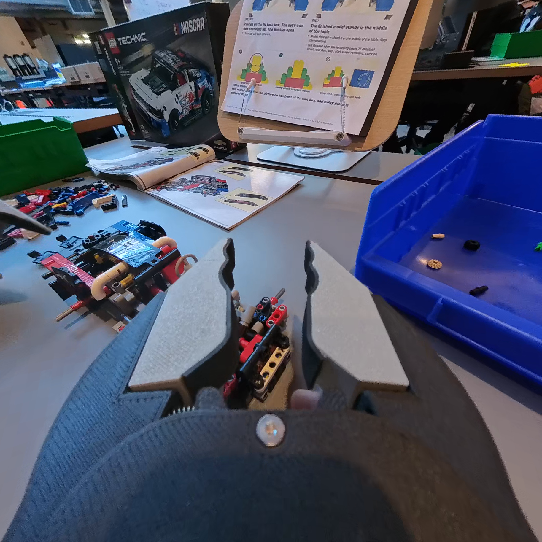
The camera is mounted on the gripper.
In this photo, of pixel (x=535, y=232) and pixel (x=366, y=403), the more distant one is pixel (x=535, y=232).
The scene depth at pixel (x=512, y=188) is 309 mm.
The range from the camera to pixel (x=181, y=48) is 507 mm.
The camera's distance to pixel (x=393, y=244) comes out to 228 mm.
Going straight from pixel (x=10, y=53) to pixel (x=181, y=48) covers 7907 mm.
Pixel (x=354, y=212) has a depth from the camera of 345 mm.
